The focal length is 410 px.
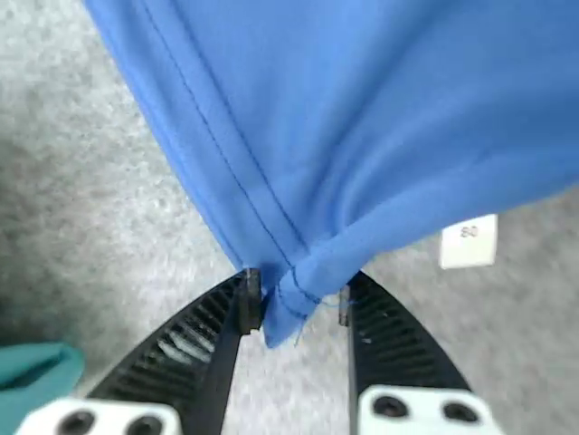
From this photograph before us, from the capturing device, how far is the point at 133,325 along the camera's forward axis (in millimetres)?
146

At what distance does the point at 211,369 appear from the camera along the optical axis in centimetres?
8.7

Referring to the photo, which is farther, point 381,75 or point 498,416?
point 498,416

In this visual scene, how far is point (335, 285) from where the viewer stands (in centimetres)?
12.1

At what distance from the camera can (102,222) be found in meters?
0.13

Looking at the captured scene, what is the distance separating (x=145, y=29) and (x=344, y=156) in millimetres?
63

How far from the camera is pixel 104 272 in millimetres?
139

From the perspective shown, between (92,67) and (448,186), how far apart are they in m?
0.11

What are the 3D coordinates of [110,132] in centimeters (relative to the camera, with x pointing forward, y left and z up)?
(12.3, 5.0, 2.4)

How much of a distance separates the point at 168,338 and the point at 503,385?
0.13 metres

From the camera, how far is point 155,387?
0.268ft

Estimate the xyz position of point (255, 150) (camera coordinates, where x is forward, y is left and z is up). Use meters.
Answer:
(0.120, 0.007, 0.018)

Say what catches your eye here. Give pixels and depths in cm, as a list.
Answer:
- small white tag (469, 239): 13.1 cm

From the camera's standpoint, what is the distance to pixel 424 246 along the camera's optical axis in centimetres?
13.2

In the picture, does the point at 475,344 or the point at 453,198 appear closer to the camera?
the point at 453,198

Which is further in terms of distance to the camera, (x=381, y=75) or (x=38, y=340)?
(x=38, y=340)

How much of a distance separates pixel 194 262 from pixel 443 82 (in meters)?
0.09

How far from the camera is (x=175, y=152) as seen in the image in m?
0.12
